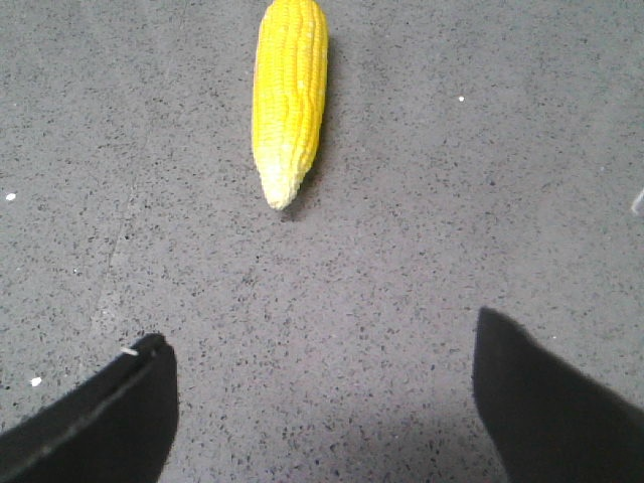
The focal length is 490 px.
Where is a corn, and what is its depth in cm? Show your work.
Position in the image: (289, 88)
Edge pixels: (252, 101), (323, 106)
Size in pixels = sqrt((323 - 252)**2 + (106 - 101)**2) = 71 px
Real size ~ 4.7 cm
Distance = focal length * real size / size in pixels = 490 * 4.7 / 71 = 32.4 cm
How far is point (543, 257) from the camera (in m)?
0.292
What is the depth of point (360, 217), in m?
0.311
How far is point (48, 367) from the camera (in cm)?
26.4
